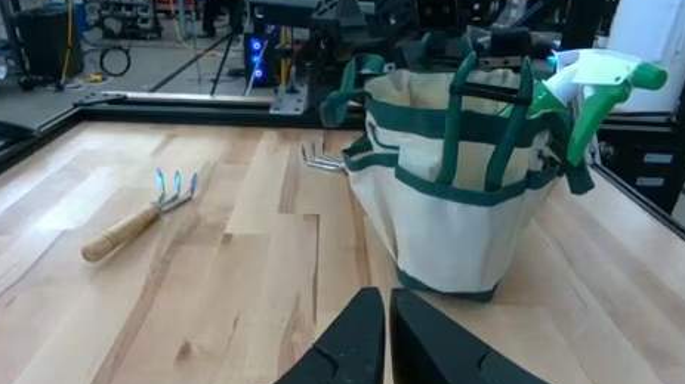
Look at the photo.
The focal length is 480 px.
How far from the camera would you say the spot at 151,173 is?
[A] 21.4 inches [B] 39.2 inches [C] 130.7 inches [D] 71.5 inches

A

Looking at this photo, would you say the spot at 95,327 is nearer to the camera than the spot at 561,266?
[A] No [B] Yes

B

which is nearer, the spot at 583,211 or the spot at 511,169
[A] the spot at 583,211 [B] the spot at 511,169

B

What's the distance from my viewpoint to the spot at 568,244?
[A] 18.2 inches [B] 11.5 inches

A

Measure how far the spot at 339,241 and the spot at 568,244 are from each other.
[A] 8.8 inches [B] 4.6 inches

A

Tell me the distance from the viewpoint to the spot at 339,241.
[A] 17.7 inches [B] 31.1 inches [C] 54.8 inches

A

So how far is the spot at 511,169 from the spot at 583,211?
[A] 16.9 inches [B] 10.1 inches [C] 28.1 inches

B

